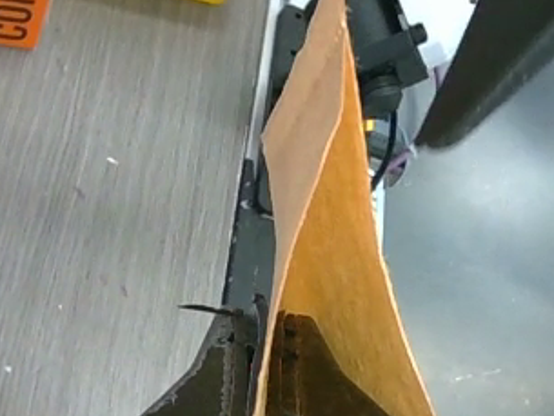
Question: Give me the range from the camera to the spot at pixel column 135, row 387. Measure in centimeters.
Answer: about 45.2 cm

Question: Give me the range from the camera to the spot at pixel column 396, row 186. Measure in centimeters.
Answer: about 61.7 cm

Question: Give me the range from the camera to the spot at pixel column 2, row 249. Measure in centimeters.
Answer: about 44.5 cm

